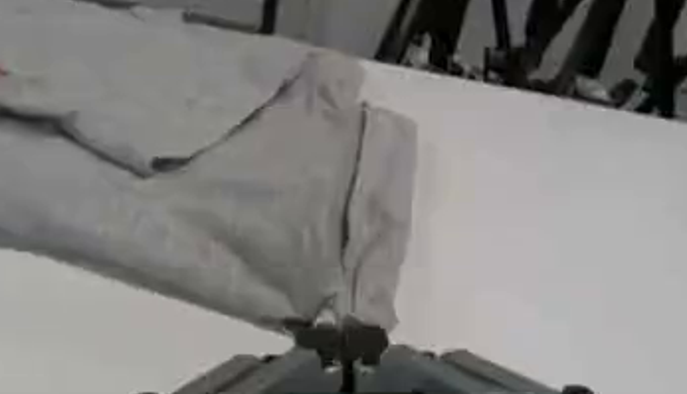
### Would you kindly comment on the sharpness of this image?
The image is rather blurry and lacks fine detail.

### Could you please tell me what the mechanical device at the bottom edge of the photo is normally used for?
It is normally used for gripping and moving objects.

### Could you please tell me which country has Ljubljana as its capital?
Slovenia

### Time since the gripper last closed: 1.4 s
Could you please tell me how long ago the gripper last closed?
The gripper last closed 1.4 s ago.

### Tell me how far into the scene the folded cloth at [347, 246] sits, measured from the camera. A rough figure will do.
290 mm.

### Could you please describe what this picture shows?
A robotic gripper is at the edge of a piece of light grey fabric lying on a white surface, with some dark objects in the background.

